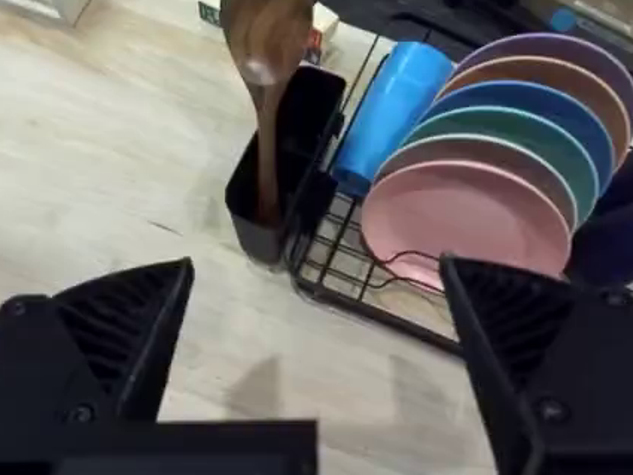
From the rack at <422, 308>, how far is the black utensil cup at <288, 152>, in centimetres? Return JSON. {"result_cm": 20.1}
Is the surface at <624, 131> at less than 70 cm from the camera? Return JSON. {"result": true}
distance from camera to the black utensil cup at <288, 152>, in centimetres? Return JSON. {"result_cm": 51.3}
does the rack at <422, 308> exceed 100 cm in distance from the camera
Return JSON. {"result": false}
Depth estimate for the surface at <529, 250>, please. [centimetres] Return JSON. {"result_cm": 47.7}
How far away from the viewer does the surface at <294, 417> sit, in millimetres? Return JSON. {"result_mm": 491}
